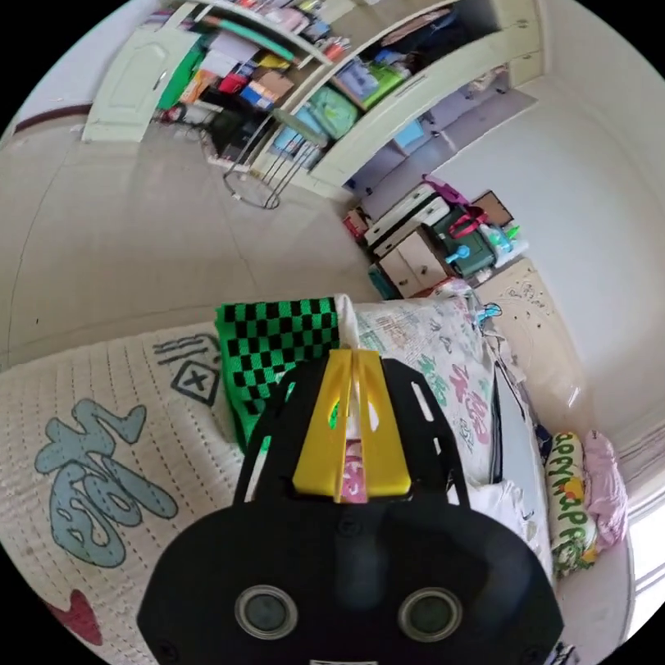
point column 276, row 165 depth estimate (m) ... 2.33
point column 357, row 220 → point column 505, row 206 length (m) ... 2.05
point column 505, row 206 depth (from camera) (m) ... 2.22
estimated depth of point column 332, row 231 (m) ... 2.66
